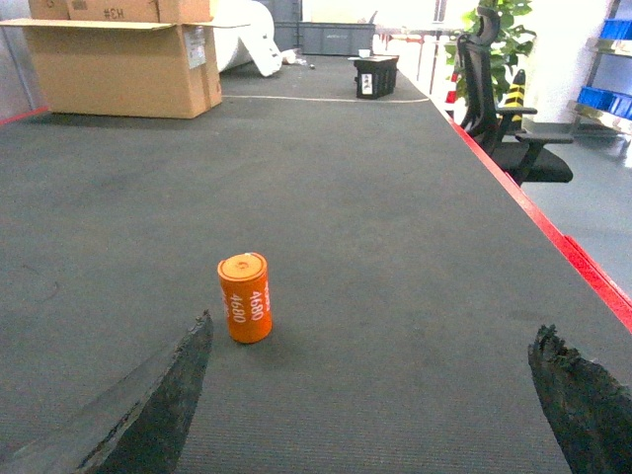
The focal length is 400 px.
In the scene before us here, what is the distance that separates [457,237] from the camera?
0.593m

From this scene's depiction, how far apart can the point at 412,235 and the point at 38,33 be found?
1169 millimetres

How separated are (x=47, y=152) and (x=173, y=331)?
0.739 metres

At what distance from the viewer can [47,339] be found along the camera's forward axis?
1.297 feet

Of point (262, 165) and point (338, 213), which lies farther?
point (262, 165)

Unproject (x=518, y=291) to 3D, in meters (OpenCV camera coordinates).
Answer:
(0.236, 0.055, 0.478)

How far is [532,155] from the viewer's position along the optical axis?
6.038 ft

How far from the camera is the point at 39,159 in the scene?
0.854 meters

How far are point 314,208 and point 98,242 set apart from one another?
328 millimetres

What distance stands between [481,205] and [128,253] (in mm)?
571

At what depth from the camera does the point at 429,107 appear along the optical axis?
4.495ft

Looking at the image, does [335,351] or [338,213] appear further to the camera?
[338,213]

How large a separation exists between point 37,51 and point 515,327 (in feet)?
4.465

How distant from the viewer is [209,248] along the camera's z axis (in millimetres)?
550

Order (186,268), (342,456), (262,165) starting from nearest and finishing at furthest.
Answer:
1. (342,456)
2. (186,268)
3. (262,165)

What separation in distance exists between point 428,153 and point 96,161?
0.743 metres

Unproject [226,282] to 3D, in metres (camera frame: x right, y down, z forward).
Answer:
(-0.086, 0.033, 0.356)

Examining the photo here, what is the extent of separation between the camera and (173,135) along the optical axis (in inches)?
39.96

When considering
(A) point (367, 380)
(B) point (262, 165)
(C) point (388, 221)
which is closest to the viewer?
(A) point (367, 380)

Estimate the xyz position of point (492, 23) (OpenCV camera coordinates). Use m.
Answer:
(0.737, -0.977, 1.720)

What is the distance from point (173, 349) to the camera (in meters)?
0.086

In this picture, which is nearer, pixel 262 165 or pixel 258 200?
pixel 258 200

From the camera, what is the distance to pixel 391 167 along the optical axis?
858 mm
